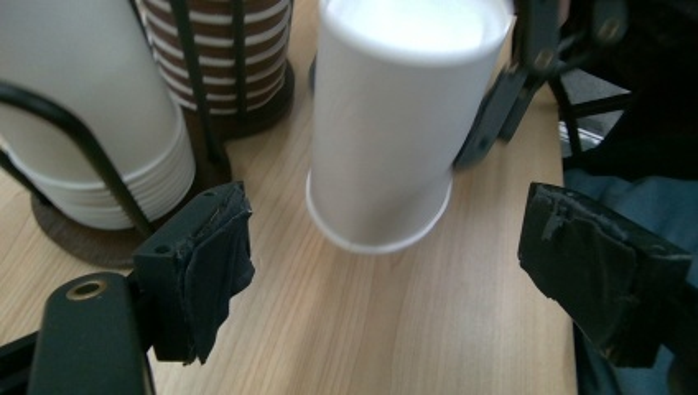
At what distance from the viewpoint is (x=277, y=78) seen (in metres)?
0.25

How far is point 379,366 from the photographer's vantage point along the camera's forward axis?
0.20 metres

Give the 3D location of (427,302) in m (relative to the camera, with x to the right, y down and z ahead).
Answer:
(0.049, 0.066, 0.224)

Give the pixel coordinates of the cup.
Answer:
(387, 124)

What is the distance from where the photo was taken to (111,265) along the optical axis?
192mm

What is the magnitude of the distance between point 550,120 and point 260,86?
267mm

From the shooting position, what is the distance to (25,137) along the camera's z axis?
0.451 ft

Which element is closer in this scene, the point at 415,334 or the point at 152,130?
the point at 152,130

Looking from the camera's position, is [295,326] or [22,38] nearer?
[22,38]

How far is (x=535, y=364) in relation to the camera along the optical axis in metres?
0.22

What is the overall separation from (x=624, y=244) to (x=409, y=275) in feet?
0.56

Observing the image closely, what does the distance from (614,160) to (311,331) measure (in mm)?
298

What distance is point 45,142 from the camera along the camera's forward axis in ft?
0.45

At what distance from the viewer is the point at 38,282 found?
18.7 cm

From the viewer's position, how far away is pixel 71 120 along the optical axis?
106 millimetres

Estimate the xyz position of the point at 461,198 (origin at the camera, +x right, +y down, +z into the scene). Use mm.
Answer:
(85, 1, 270)

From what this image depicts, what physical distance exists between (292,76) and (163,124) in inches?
5.16

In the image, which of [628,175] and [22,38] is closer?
[22,38]
